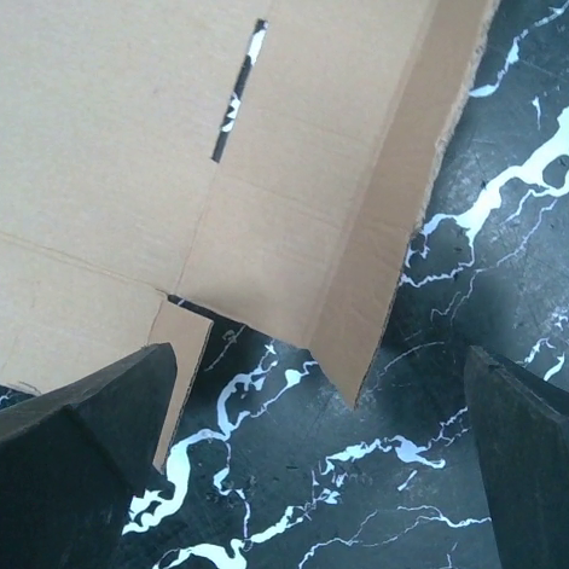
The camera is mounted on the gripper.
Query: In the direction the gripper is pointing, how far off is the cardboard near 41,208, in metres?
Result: 0.103
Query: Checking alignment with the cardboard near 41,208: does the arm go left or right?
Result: left
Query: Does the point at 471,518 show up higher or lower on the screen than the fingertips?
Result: lower
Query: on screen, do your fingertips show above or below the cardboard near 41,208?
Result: below
